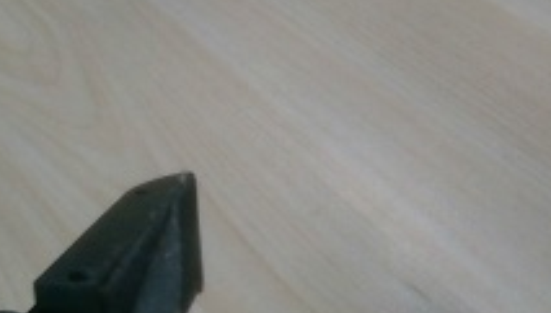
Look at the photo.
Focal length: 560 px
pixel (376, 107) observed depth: 17.9 cm
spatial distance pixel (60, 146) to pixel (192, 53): 5.6 cm
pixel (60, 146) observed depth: 20.0 cm
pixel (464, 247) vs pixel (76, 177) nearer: pixel (464, 247)
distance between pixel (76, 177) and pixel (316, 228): 8.3 cm
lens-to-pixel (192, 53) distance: 21.0 cm
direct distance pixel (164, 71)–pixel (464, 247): 12.2 cm
